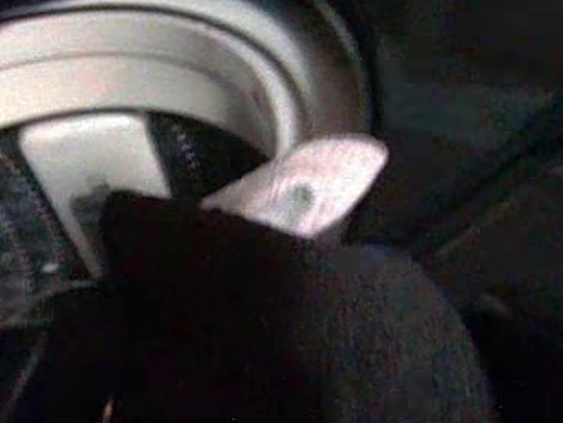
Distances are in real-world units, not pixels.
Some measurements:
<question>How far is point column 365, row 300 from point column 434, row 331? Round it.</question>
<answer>0.01 meters.</answer>
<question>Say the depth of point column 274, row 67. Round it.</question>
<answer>0.35 meters.</answer>
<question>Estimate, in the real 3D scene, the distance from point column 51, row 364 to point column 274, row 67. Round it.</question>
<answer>0.30 meters.</answer>
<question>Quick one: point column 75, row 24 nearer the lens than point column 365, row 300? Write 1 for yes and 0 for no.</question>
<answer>0</answer>
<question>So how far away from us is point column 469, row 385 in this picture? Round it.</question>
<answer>0.08 meters.</answer>
